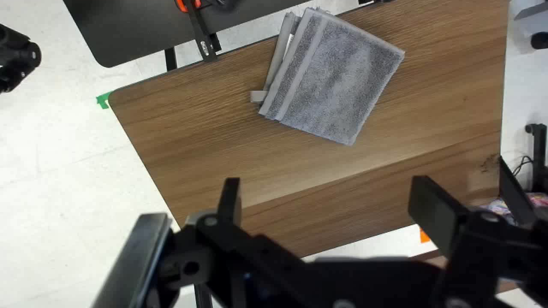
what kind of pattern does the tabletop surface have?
Wood grain
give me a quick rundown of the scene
The camera looks down at a brown tabletop over a pale floor, with a folded grey towel lying near its upper edge. Black gripper parts come in from the bottom of the frame, and a dark flat surface sits beyond the table at the top. The middle and lower parts of the tabletop are clear.
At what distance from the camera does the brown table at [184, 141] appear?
About 0.533 m
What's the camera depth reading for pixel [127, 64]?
About 1.150 m
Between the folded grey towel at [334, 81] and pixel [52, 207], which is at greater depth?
Pixel [52, 207]
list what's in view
A brown table, a folded grey towel, black gripper parts, a dark flat surface at the top, a bit of green on the pale floor and some dark equipment at the edges.
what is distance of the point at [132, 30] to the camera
About 0.458 m
